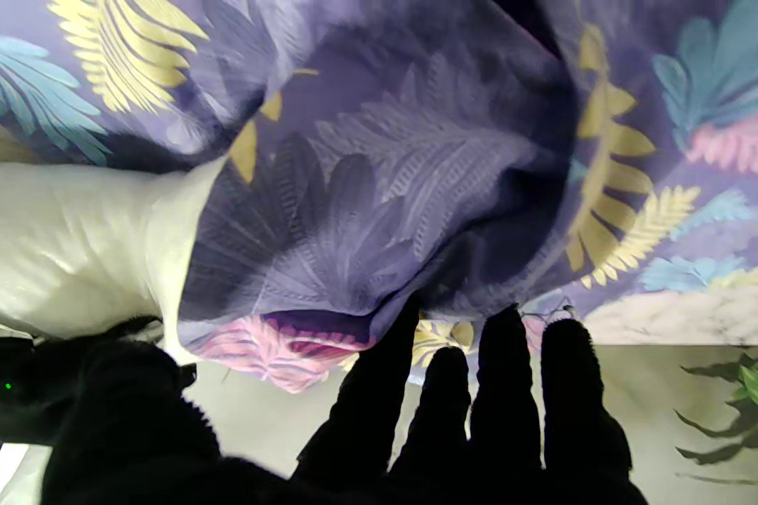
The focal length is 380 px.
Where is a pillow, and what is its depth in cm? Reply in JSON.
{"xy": [68, 238], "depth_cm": 19.9}
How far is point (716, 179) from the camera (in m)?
0.20
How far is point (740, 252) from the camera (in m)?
0.27
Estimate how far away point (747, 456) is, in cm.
56.8
